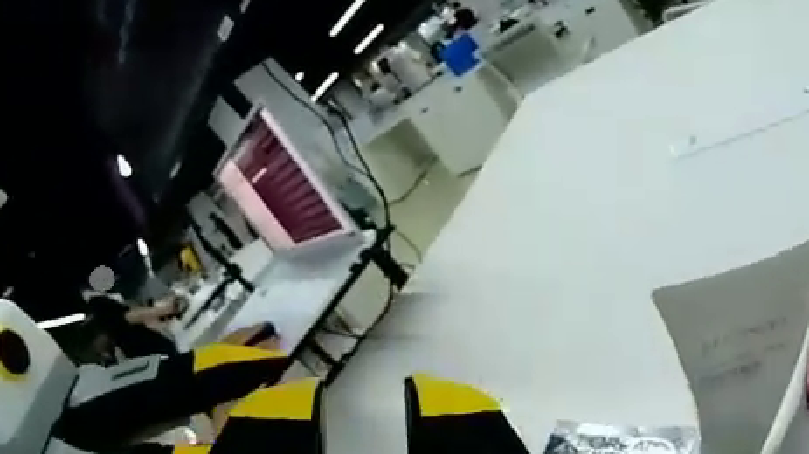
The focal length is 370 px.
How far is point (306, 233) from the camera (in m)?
0.63
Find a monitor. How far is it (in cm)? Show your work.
Location: (262, 173)
Endpoints: (236, 138), (316, 242)
Span in the image = sqrt((316 - 236)^2 + (242 - 138)^2) = 131 px
Actual span ≈ 22.1 cm
Distance = focal length * actual span / span in the image = 370 * 22.1 / 131 = 62.4 cm
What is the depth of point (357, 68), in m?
5.05
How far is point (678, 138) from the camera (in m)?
0.36
